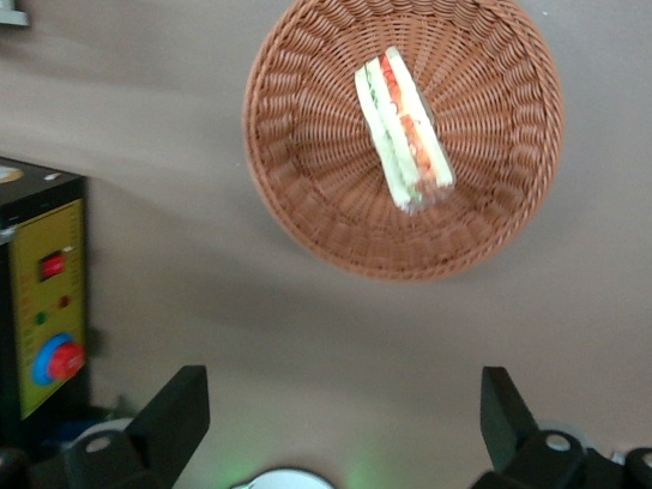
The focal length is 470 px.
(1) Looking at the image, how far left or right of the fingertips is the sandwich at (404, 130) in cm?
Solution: 3.1cm right
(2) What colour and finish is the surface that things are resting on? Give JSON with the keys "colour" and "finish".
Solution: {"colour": "greyish beige", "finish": "smooth"}
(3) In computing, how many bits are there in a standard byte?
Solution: Eight bits
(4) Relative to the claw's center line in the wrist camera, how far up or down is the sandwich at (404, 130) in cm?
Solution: 9.2cm up
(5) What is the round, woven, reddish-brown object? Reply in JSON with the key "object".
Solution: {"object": "basket"}
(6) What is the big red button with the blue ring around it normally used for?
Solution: Emergency stop
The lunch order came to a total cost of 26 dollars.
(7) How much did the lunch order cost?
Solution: 26 dollars
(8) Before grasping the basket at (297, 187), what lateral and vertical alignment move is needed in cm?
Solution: 7.4cm left; 3.7cm up
